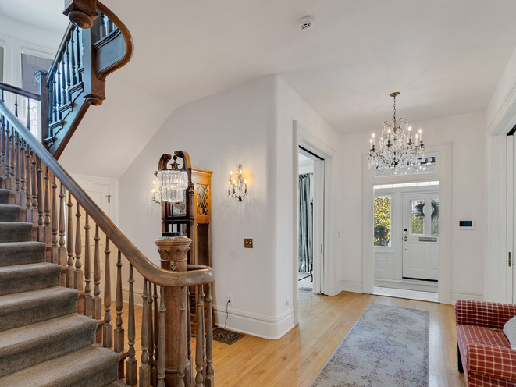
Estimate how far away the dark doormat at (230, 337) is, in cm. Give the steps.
Opposite edges: (213, 330), (241, 337)
Actual size ≈ 34.9 cm
Size in the image = √((241 − 213)² + (337 − 330)²) = 29 px
Focal length ≈ 290 px
Distance from the camera = focal length × actual size ÷ size in the image = 290 × 34.9 ÷ 29 = 349.0 cm
